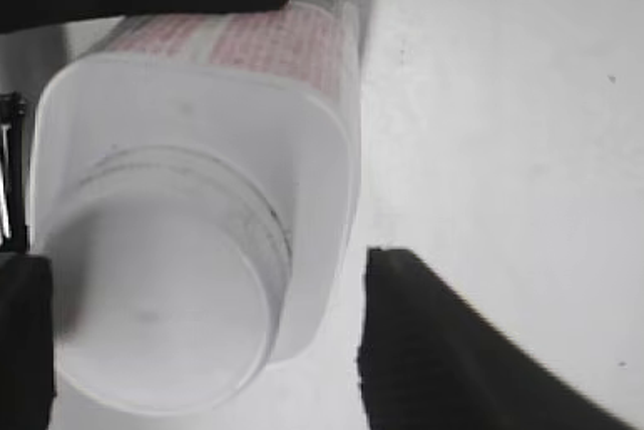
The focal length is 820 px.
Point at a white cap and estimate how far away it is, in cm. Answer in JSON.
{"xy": [166, 246], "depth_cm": 10.9}
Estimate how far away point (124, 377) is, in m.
0.115
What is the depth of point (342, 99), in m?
0.138
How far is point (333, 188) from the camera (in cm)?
13.1
